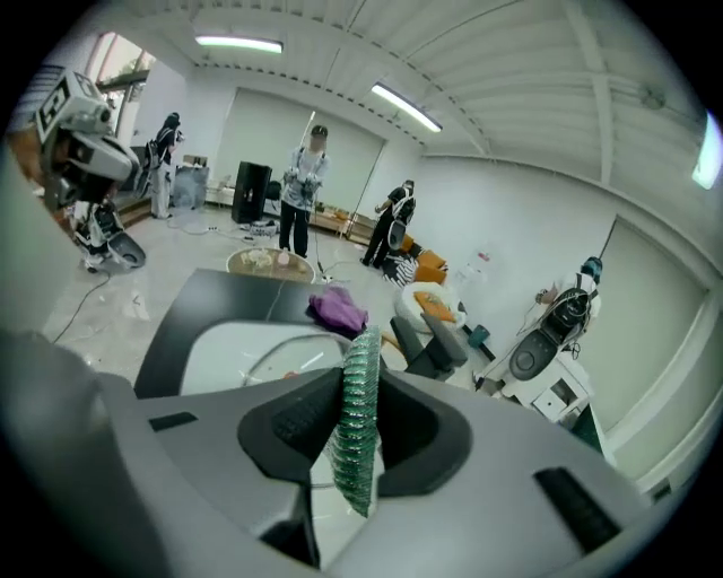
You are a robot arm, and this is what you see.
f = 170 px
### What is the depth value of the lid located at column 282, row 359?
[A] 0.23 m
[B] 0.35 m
[B]

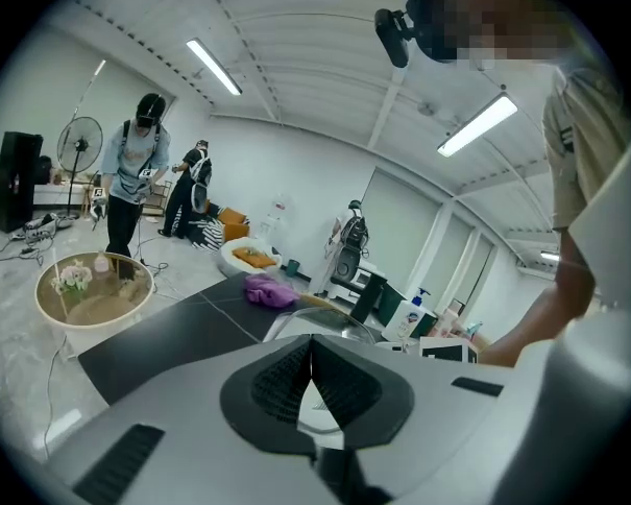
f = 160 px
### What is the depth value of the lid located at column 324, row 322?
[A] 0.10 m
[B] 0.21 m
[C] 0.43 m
[C]

